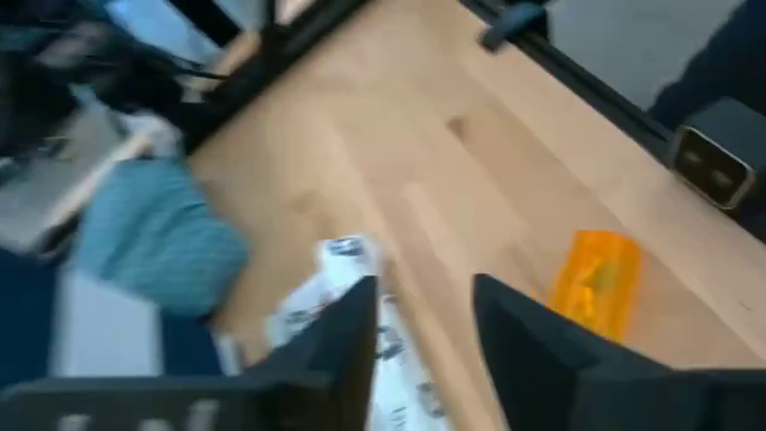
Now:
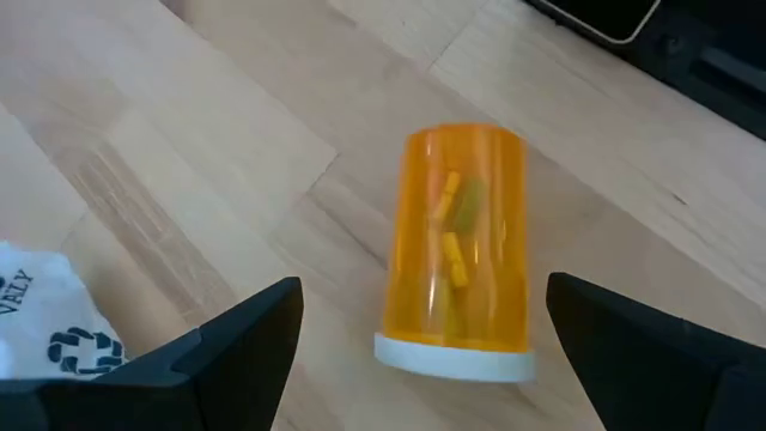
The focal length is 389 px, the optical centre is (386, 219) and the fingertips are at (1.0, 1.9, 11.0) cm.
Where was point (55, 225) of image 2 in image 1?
[368, 227]
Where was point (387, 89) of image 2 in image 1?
[572, 203]
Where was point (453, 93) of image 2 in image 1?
[611, 215]
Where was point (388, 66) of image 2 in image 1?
[576, 191]
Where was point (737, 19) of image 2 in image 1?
out of view
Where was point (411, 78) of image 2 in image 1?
[589, 201]
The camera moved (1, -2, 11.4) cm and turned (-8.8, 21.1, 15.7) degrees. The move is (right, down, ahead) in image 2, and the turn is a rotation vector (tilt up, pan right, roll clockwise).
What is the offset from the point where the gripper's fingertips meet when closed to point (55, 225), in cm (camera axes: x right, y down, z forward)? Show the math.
Same point in image 1: (368, 227)
Lens distortion: small
With the camera's turn undone = (368, 227) rotated by (8.8, -21.1, -15.7) degrees = (210, 191)
Disparity in x = 210 − 55 = 155 px
Pixels from centre = 210 − 386 = -176 px
Depth = (focal length × move right − pixels from centre × move ahead) / disparity = (389 × 1 − (-176) × 11.4) / 155 = (389 − (-2006.4)) / 155 = 2395.4 / 155 = 15.5 cm
Right of the camera ≈ -13.4 cm
Down from the camera ≈ 0.3 cm
From the fingertips = (right, down, depth) − fingertips = (-13.4, 0.3, 15.5) − (1.0, 1.9, 11.0) = (-14.4, -1.6, 4.5) cm
Between the fingers? no
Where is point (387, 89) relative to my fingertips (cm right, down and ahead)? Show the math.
Same point in image 1: (572, 203)
Lens distortion: small
With the camera's turn undone = (572, 203) rotated by (8.8, -21.1, -15.7) degrees = (402, 119)
Disparity in y = 119 − 89 = 30 px
Pixels from centre = 119 − 219 = -100 px
Depth = (focal length × move down − pixels from centre × move ahead) / disparity = (389 × (-2) − (-100) × 11.4) / 30 = (-778 − (-1140)) / 30 = 362 / 30 = 12.1 cm
Right of the camera = (x − centre x) × depth / focal length = (387 − 386) × 12.1 / 389 = 0.0 cm
Down from the camera = (y − centre y) × depth / focal length = (89 − 219) × 12.1 / 389 = -4.0 cm
From the fingertips = (right, down, depth) − fingertips = (0.0, -4.0, 12.1) − (1.0, 1.9, 11.0) = (-1.0, -5.9, 1.1) cm
Between the fingers? no
